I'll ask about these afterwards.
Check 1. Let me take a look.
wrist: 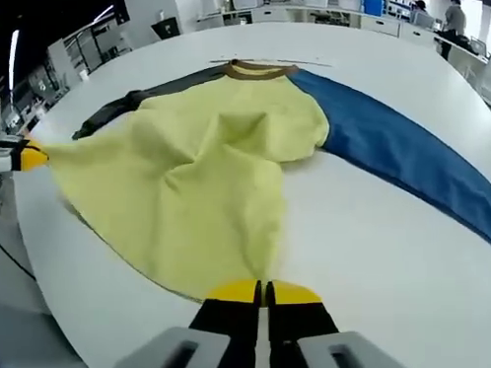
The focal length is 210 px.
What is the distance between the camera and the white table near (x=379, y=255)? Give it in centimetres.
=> 12.5 centimetres.
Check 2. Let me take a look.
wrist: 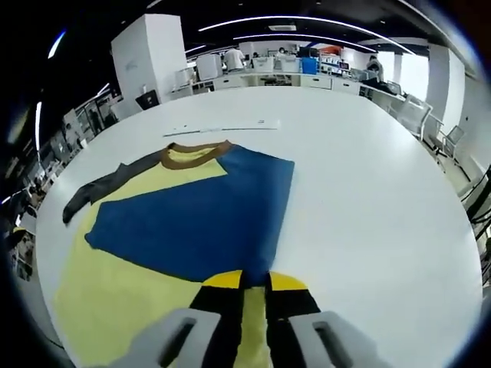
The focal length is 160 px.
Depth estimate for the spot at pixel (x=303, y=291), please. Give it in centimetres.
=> 7.8 centimetres.
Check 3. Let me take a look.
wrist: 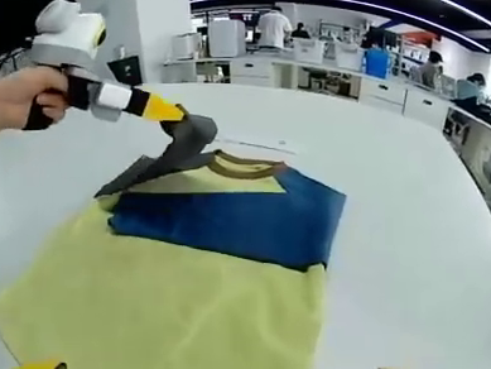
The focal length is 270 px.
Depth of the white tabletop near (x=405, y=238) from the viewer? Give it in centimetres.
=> 31.1 centimetres.
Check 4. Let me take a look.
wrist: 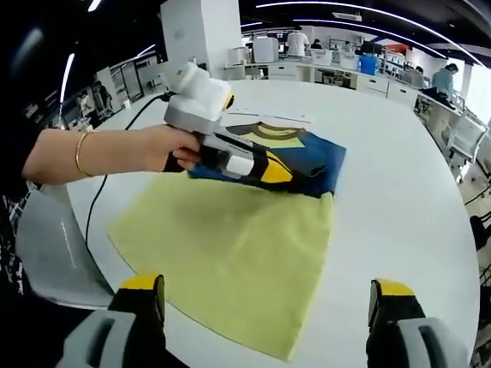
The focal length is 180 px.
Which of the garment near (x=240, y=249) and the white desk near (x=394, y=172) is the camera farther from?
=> The white desk.
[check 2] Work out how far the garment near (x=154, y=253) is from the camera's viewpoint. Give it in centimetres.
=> 13.6 centimetres.
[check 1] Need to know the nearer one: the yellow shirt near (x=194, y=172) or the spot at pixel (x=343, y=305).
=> The spot at pixel (x=343, y=305).
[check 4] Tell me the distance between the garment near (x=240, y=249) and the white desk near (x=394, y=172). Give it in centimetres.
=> 33.1 centimetres.
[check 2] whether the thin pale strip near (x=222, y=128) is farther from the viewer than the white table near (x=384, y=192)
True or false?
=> True.
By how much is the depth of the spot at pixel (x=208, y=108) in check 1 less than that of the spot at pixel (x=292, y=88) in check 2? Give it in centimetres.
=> 37.7 centimetres.
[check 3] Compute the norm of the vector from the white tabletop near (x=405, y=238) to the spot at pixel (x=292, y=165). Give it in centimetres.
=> 22.7 centimetres.
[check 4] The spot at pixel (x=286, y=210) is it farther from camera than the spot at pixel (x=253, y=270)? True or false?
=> True.
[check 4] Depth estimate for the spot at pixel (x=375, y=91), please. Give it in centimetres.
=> 150.8 centimetres.
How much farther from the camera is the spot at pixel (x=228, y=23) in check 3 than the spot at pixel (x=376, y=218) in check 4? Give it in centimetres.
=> 193.1 centimetres.
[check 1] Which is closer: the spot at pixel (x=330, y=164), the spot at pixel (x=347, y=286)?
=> The spot at pixel (x=347, y=286).
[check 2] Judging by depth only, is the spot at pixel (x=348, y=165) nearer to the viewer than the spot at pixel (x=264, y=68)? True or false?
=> True.
